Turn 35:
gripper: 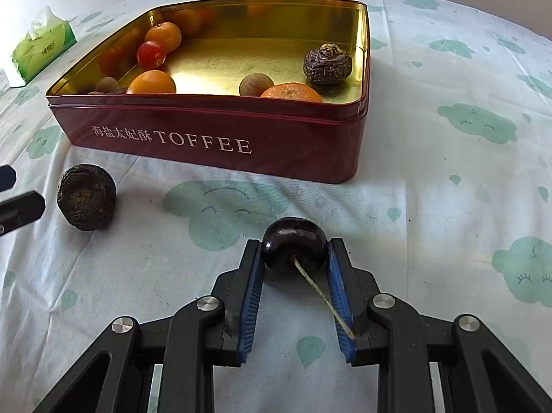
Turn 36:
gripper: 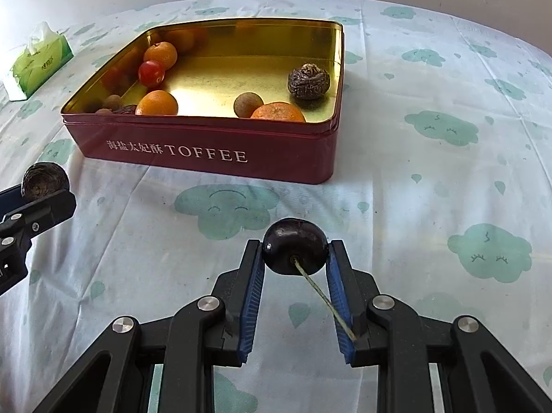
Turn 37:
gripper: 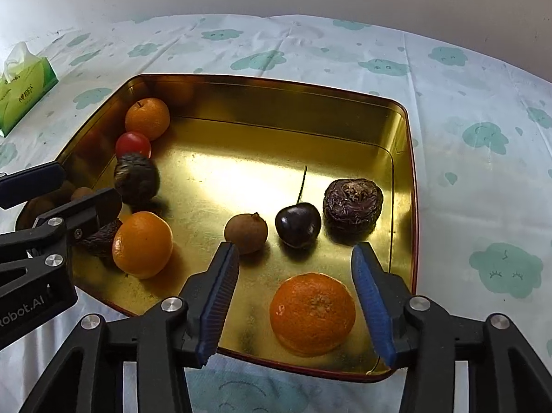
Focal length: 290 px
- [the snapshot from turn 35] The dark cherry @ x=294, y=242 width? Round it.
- The width across the dark cherry @ x=294, y=242 works out to 3cm.
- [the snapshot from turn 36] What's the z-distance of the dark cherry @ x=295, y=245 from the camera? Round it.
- The camera depth at the dark cherry @ x=295, y=245 is 11cm.
